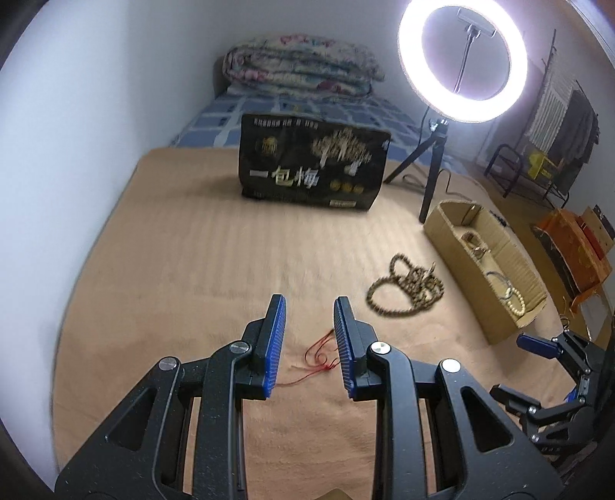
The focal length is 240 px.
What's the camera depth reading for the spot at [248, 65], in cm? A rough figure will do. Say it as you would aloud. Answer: seventy-nine centimetres
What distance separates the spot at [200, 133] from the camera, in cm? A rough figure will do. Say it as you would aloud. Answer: sixty centimetres
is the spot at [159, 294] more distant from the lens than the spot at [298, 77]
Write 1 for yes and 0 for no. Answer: 0
